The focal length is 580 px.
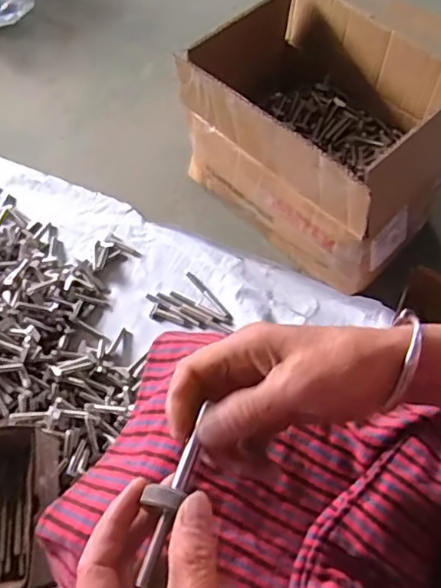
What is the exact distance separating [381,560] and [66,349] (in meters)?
0.573

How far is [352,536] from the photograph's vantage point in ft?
1.265

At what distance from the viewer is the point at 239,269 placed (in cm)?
89.8

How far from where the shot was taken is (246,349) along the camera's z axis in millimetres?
325

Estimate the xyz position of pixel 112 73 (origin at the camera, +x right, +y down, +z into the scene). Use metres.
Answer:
(-0.205, -0.423, 1.083)

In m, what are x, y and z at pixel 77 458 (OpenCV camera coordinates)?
(-0.171, 0.194, 0.731)

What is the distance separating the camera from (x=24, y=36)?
120.0 centimetres

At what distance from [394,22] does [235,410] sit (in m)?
1.132

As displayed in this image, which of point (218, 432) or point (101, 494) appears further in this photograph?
point (101, 494)

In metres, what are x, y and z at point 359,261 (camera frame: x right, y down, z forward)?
(0.187, -0.045, 0.768)

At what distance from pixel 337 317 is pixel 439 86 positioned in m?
0.356

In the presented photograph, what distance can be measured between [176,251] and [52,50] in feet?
1.764

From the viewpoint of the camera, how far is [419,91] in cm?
78.9

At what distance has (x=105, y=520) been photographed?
0.961 feet

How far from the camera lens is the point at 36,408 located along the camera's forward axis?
0.758 meters

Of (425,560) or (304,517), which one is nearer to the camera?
(425,560)

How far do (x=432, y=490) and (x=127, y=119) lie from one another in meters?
0.878

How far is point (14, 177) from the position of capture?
3.356ft

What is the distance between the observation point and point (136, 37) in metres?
1.110

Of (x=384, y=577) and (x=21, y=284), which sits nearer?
(x=384, y=577)

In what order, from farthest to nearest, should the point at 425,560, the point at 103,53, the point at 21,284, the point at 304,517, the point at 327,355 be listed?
the point at 103,53 → the point at 21,284 → the point at 304,517 → the point at 425,560 → the point at 327,355

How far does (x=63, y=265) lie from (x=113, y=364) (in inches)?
7.42

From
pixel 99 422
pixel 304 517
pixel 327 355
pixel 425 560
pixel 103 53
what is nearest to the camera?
pixel 327 355
